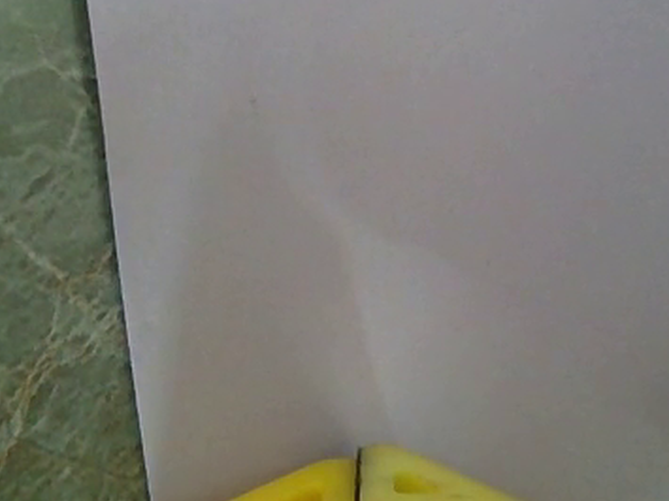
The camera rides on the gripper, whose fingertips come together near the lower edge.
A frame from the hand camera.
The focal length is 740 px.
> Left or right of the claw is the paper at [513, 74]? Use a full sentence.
Measured against the claw, the paper at [513, 74] lies right.
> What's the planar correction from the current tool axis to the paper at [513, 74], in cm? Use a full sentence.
To line the gripper up with the paper at [513, 74] in its own frame, it should move 2.1 cm right and 4.2 cm up.
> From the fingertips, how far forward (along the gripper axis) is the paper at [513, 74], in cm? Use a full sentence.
Measured along the approach axis, the fingertips are short of the paper at [513, 74] by 4.2 cm.
